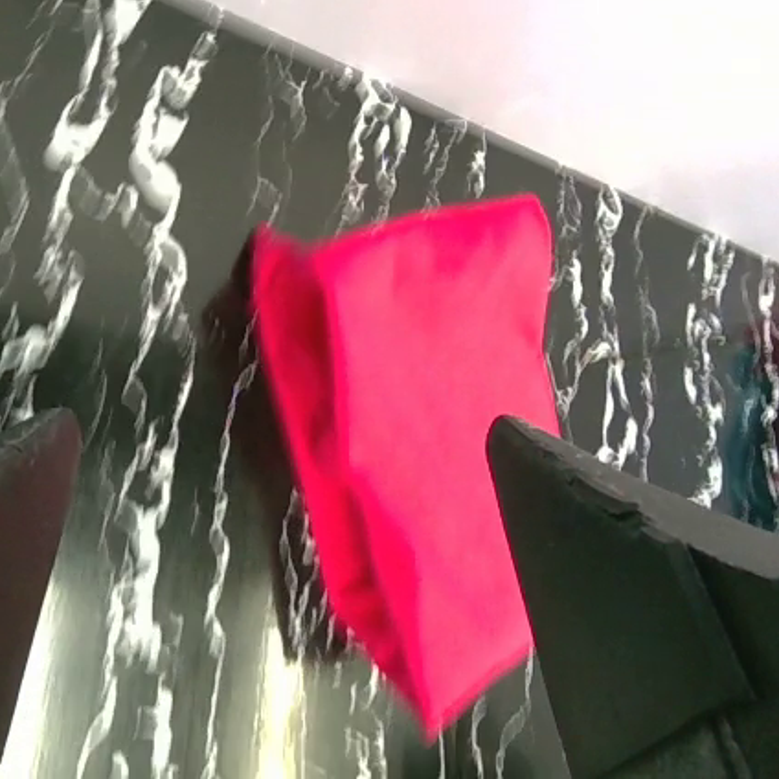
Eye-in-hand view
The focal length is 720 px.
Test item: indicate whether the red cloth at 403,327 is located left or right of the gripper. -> right
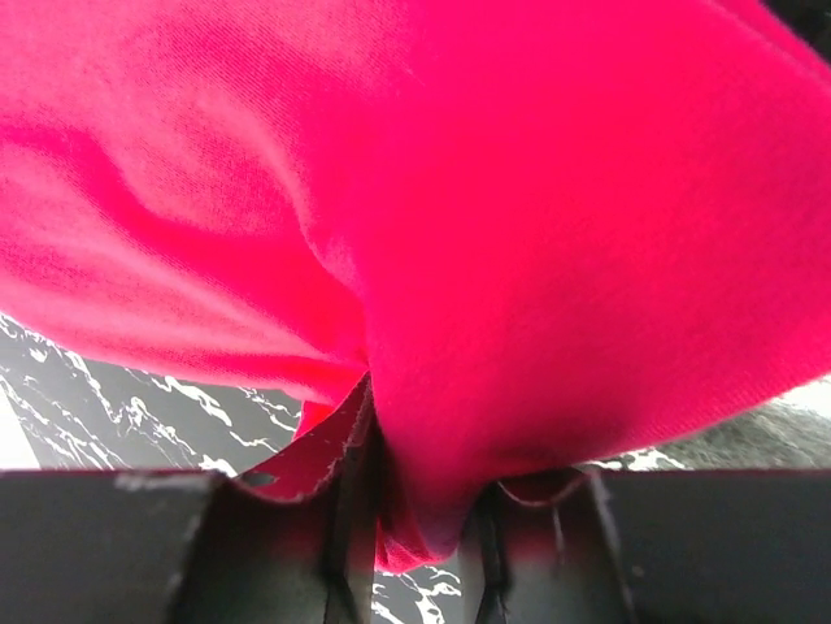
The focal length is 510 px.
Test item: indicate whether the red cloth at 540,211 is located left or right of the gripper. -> right
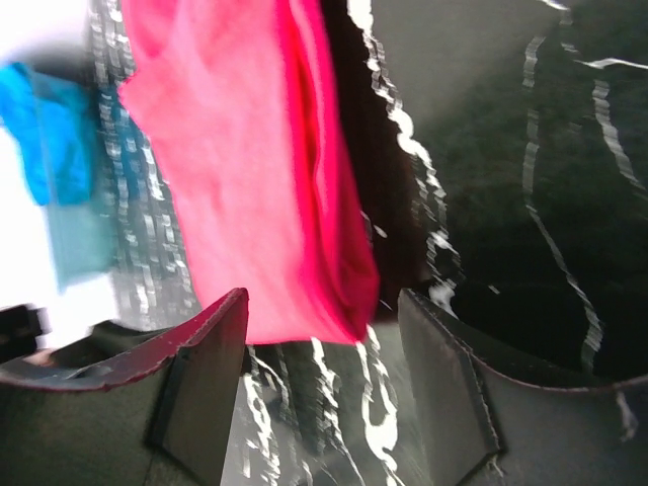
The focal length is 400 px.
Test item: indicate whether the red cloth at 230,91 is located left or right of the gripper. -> left
